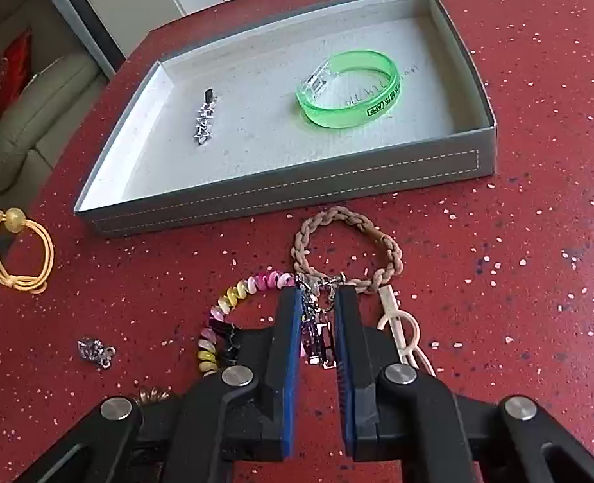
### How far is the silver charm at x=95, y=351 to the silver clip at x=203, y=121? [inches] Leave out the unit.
7.8

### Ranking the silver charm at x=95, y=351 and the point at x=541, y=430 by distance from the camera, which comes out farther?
silver charm at x=95, y=351

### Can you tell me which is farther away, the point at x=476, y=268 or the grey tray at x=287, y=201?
grey tray at x=287, y=201

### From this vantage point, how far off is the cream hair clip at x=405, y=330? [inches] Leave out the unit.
6.8

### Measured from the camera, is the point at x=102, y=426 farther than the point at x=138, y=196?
No

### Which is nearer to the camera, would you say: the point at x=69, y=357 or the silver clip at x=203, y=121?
point at x=69, y=357

